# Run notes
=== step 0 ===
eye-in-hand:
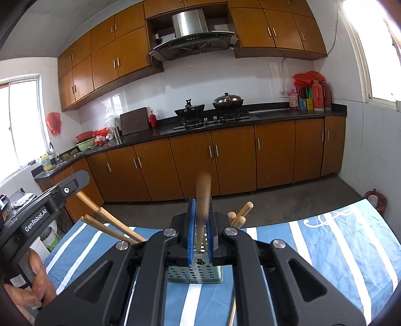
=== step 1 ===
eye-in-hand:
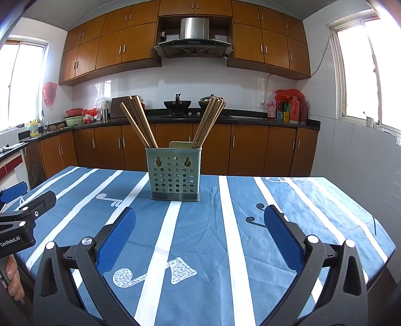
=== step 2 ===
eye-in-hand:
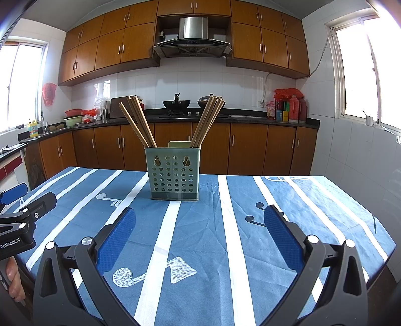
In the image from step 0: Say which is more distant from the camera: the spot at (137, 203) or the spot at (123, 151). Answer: The spot at (137, 203).
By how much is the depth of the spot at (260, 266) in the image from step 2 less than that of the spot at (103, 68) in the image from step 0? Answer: 1.10 m.
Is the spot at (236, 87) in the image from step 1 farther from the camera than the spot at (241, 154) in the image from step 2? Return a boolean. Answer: True
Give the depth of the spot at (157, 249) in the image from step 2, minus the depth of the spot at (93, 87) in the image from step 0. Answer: -1.16 m.
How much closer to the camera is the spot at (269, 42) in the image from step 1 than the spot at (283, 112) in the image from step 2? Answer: 0.45 m.
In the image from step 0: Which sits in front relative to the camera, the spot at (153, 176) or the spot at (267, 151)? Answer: The spot at (267, 151).
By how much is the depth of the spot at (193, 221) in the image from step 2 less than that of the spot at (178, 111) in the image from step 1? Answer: 1.36 m.
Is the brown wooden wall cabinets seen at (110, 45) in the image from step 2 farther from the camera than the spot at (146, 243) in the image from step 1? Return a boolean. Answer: True
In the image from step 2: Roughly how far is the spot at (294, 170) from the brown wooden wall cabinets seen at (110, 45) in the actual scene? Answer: 2.83 m.
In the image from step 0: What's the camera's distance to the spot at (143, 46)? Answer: 1.21 m.
